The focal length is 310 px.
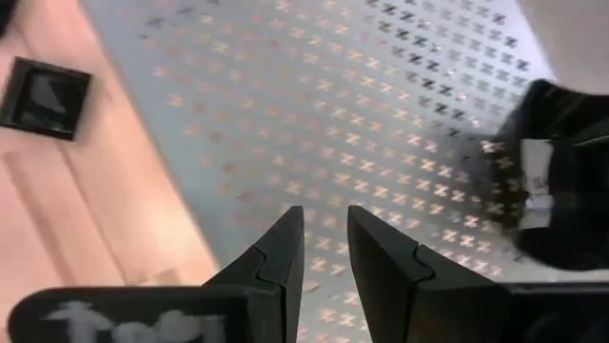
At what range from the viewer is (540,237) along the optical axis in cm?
14.6

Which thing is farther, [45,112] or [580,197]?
[45,112]

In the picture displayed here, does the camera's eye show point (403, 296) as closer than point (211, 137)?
Yes

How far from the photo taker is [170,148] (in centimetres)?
14.9

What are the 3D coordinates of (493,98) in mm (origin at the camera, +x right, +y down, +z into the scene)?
(114, -43, 183)

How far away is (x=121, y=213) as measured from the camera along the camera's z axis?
0.281 meters

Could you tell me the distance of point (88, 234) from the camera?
27.5 cm

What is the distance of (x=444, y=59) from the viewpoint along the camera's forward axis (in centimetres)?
18.0

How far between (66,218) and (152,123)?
0.196 meters

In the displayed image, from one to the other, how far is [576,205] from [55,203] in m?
0.368

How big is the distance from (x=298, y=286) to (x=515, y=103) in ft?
0.590

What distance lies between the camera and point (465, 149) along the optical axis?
178mm

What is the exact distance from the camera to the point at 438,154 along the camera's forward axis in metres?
0.175

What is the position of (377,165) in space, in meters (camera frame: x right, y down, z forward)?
(0.040, -0.003, 0.167)

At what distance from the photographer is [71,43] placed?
285 mm

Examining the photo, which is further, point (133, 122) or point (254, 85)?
point (133, 122)

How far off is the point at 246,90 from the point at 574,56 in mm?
243
